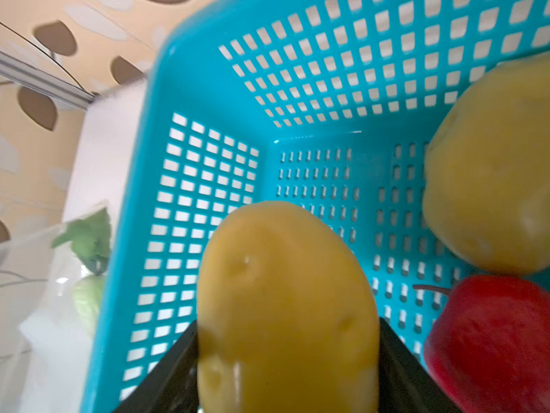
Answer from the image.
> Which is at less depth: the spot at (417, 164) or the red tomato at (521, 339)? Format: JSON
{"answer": "red tomato at (521, 339)"}
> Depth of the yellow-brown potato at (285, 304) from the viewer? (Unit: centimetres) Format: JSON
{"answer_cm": 6.7}
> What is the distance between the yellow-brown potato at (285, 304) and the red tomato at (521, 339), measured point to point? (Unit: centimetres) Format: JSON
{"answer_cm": 8.8}
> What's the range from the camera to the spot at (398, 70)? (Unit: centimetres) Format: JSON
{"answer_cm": 12.7}
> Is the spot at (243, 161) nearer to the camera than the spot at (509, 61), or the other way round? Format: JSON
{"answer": "spot at (509, 61)"}
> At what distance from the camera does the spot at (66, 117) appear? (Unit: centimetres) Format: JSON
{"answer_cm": 58.0}
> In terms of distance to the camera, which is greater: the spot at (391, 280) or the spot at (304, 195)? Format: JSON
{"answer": "spot at (304, 195)"}
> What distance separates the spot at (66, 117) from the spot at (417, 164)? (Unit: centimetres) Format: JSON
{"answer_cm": 75.2}
